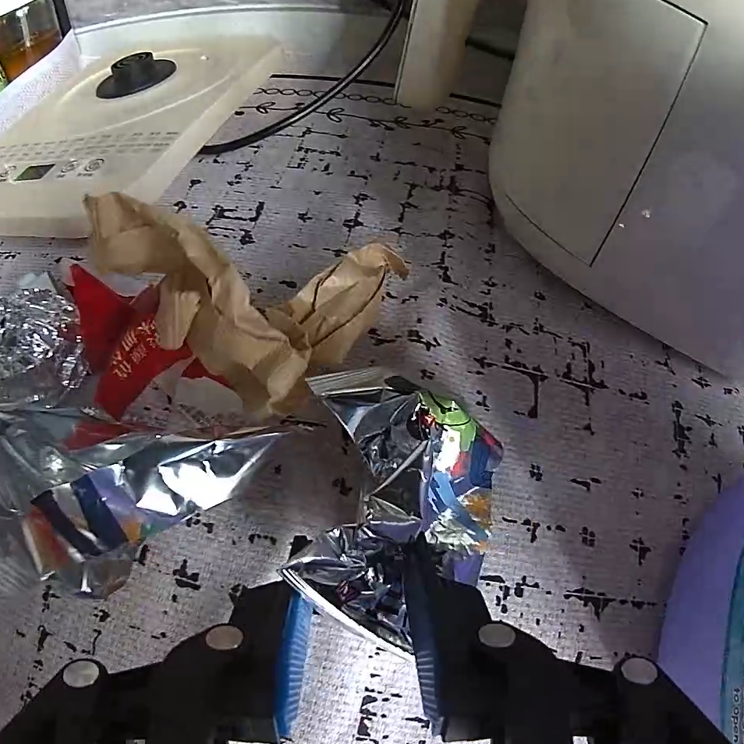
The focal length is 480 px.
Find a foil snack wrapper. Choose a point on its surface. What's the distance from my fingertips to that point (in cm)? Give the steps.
Where the fingertips would meet: pixel (358, 556), depth ≈ 12.9 cm
Foil snack wrapper: pixel (430, 461), depth ≈ 11.9 cm
Ahead = object depth - fingertip depth = 11.9 - 12.9 = -1.0 cm
Right of the fingertips ≈ 1.8 cm
Down from the fingertips ≈ -2.7 cm
Total distance = √(ahead² + right² + down²) = √((-1.0)² + 1.8² + (-2.7)²) = 3.4 cm
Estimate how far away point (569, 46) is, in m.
0.111
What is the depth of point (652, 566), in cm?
14.1
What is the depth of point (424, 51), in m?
0.187
